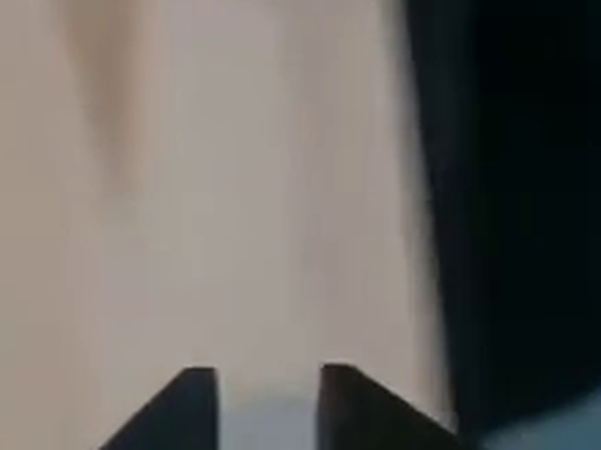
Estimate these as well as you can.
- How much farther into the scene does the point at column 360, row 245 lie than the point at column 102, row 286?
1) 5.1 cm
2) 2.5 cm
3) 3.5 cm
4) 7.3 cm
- 1) 5.1 cm
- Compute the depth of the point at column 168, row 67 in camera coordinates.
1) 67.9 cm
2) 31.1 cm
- 2) 31.1 cm
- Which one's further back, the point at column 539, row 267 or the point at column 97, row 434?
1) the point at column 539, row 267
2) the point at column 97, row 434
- 1) the point at column 539, row 267
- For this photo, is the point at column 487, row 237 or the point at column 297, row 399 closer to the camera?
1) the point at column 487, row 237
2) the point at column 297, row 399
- 2) the point at column 297, row 399
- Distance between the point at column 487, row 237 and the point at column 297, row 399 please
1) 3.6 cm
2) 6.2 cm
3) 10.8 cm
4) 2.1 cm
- 3) 10.8 cm
